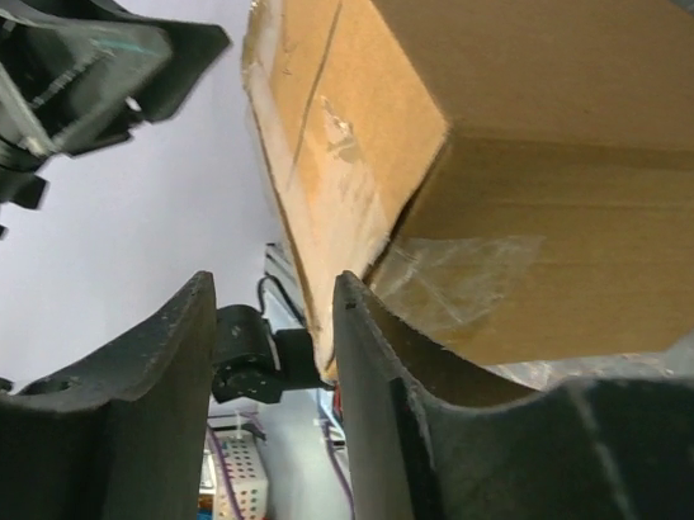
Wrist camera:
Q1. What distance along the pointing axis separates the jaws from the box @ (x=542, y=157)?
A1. 1.2 centimetres more.

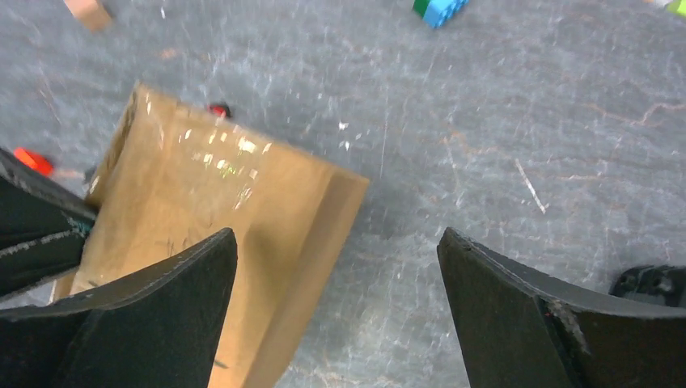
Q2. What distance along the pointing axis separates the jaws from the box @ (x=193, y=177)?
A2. 2.9 centimetres more.

